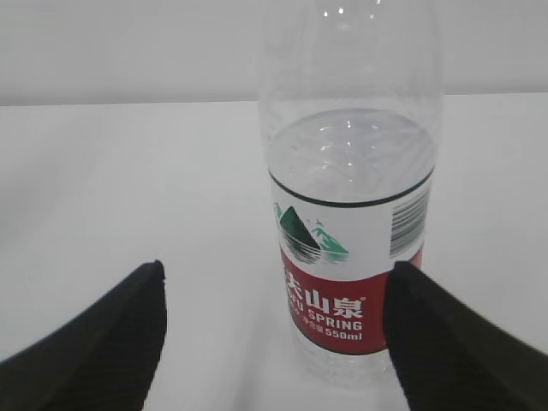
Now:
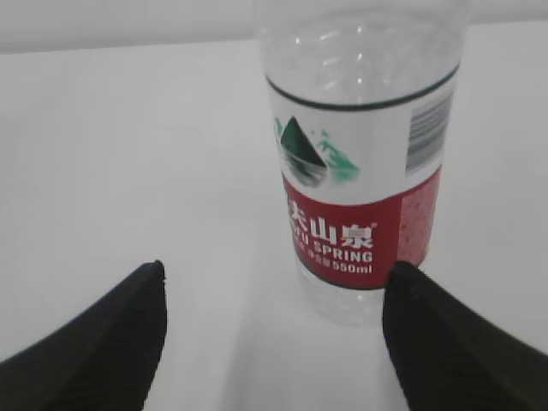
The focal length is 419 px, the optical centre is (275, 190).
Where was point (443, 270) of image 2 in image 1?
hidden
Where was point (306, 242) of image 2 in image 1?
[301, 309]
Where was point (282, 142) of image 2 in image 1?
[281, 223]
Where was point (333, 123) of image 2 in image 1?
[326, 215]
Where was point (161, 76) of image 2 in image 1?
[164, 130]
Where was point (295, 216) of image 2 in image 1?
[291, 285]
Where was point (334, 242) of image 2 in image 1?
[327, 312]
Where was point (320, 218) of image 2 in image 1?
[314, 290]
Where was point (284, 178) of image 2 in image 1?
[282, 252]
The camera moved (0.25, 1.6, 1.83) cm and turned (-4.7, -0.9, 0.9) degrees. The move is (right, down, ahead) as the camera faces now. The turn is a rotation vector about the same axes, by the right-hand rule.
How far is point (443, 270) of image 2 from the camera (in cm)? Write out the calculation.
Match in image 1: hidden, so can't triangulate
Depth by eye ~ 21.6 cm
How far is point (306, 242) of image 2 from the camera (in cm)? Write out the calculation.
Match in image 1: (301, 309)
Lens distortion: small
With the camera's turn undone = (301, 309) rotated by (4.7, 0.9, -0.9) degrees = (309, 272)
Parallax in y = 272 - 242 = 30 px
Pixels from centre = 272 - 190 = 82 px
Depth = (focal length * move down - pixels from centre * move ahead) / parallax = (419 * 1.6 - 82 * 1.83) / 30 = (670.4 - 150.06) / 30 = 520.34 / 30 = 17.3 cm
